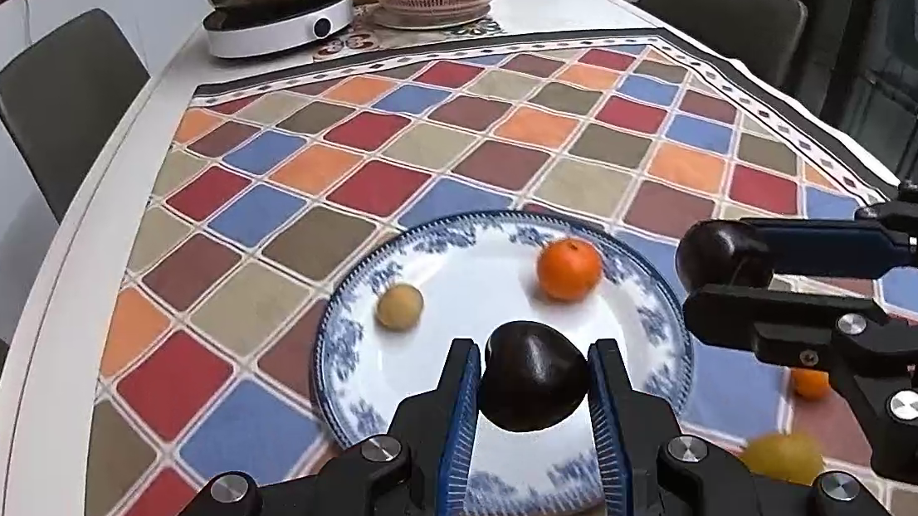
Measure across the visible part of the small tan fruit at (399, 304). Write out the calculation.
Physical size: about 3.0 cm
Edges: (391, 332), (407, 283)
Size in pixels = sqrt((407 - 391)^2 + (332 - 283)^2) = 52 px
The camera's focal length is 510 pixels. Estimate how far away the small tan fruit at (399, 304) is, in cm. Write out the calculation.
Depth = focal length * physical size / size in pixels = 510 * 3.0 / 52 = 29.4 cm
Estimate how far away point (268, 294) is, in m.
0.314
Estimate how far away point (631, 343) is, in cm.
29.3
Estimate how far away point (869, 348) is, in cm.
8.9
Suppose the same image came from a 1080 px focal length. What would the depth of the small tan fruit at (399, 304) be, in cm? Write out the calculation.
Depth = focal length * physical size / size in pixels = 1080 * 3.0 / 52 = 62.3 cm
